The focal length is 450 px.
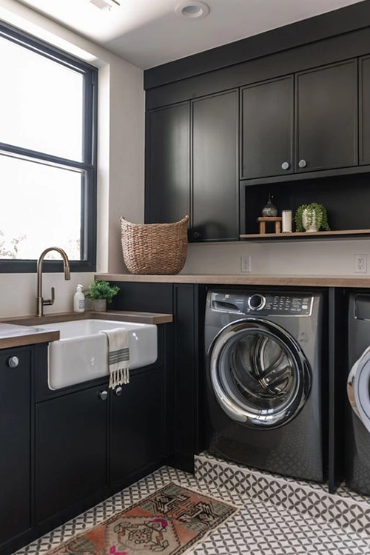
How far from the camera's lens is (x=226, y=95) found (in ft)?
9.86

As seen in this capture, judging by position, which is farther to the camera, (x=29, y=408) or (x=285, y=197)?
(x=285, y=197)

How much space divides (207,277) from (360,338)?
84cm

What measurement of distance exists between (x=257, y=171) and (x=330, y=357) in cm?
131

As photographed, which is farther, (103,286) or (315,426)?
(103,286)

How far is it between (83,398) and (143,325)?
1.71ft

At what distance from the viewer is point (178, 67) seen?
3.19 meters

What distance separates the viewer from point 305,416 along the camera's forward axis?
2.14 m

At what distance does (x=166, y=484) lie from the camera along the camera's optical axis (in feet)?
7.92

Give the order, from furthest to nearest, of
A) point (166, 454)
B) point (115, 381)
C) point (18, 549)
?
1. point (166, 454)
2. point (115, 381)
3. point (18, 549)

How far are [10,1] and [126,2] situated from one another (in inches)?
24.9

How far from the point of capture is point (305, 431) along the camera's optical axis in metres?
2.14

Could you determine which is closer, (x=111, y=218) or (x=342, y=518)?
(x=342, y=518)

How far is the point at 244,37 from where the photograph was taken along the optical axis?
288 centimetres

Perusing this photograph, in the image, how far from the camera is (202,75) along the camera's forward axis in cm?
310

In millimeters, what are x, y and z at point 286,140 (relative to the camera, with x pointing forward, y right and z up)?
(2762, 619, 835)

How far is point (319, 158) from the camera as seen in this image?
8.67 feet

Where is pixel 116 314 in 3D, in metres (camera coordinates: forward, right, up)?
(2.68, -0.40, -0.22)

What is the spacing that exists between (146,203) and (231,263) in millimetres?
780

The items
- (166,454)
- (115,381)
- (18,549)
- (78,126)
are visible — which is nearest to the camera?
(18,549)

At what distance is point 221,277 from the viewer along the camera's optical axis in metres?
2.42

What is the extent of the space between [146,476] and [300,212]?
70.5 inches

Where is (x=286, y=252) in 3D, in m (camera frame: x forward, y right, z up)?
(3.03, 0.68, 0.17)
